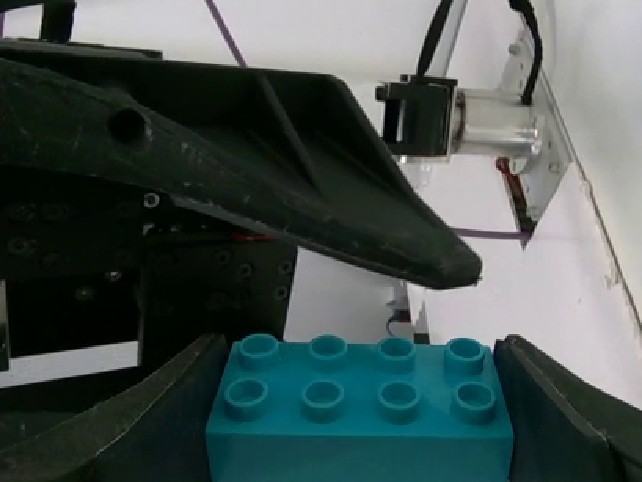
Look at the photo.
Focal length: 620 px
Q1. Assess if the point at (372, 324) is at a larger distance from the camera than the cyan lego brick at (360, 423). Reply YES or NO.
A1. YES

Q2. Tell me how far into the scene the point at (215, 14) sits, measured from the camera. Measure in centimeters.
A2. 92

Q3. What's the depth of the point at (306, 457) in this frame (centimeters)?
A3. 12

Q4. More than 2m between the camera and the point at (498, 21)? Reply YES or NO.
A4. NO

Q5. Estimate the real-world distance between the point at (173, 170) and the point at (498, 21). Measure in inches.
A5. 26

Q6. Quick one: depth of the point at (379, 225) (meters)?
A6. 0.13

